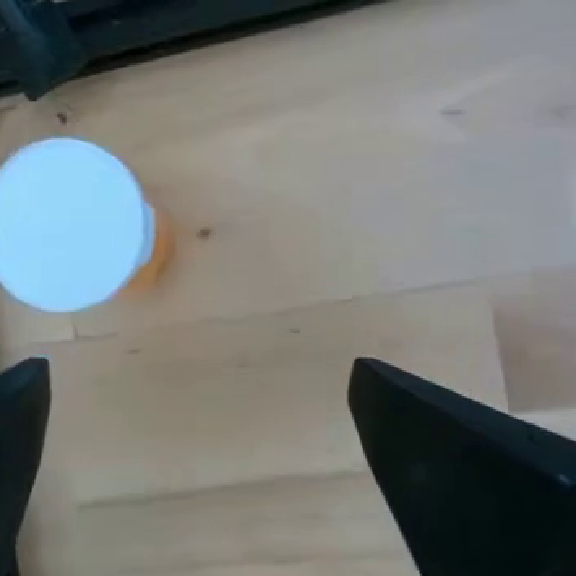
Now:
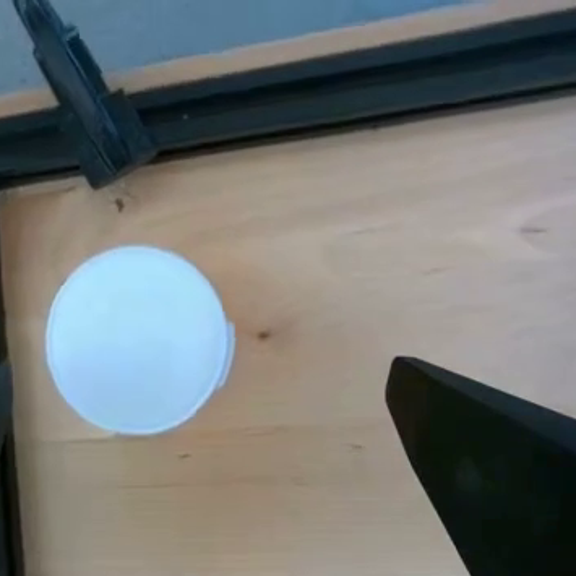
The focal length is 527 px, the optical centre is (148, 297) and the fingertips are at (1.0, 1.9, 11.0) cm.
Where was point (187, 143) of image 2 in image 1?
[116, 49]
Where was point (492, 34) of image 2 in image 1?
out of view
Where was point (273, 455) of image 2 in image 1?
[218, 343]
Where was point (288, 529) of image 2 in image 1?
[234, 410]
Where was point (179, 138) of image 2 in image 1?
[108, 44]
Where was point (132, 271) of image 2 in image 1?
[53, 163]
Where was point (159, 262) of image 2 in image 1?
[82, 154]
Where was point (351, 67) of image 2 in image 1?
out of view
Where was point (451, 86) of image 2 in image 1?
out of view
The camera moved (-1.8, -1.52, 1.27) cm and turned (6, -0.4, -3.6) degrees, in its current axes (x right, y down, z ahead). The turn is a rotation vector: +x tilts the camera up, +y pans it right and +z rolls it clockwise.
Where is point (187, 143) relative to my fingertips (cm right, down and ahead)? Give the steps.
Same point in image 1: (116, 49)
Lens distortion: small
Corrected for the turn = (116, 49) rotated by (-6, 0.4, 3.6) degrees = (134, 112)
Shift in x = 134 - 187 = -53 px
Pixels from centre = 134 - 148 = -14 px
Depth = (focal length · move right - pixels from centre · move ahead) / shift = (527 · (-1.8) - (-14) · 1.27) / (-53) = (-948.6 - (-17.78)) / (-53) = -930.82 / (-53) = 17.6 cm
Right of the camera = (x - centre x) · depth / focal length = (187 - 148) · 17.6 / 527 = 1.3 cm
Down from the camera = (y - centre y) · depth / focal length = (143 - 297) · 17.6 / 527 = -5.1 cm
From the fingertips = (right, down, depth) - fingertips = (1.3, -5.1, 17.6) - (1.0, 1.9, 11.0) = (0.3, -7.0, 6.6) cm
Would closing now pinch that exact spot? no
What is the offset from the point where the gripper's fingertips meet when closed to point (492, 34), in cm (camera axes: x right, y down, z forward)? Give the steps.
Same point in image 1: out of view, so can't triangulate
Depth by eye ≈ 16.2 cm
Right of the camera ≈ 10.7 cm
Down from the camera ≈ -8.2 cm
From the fingertips = (right, down, depth) - fingertips = (10.7, -8.2, 16.2) - (1.0, 1.9, 11.0) = (9.7, -10.1, 5.2) cm
Would closing now pinch that exact spot? no
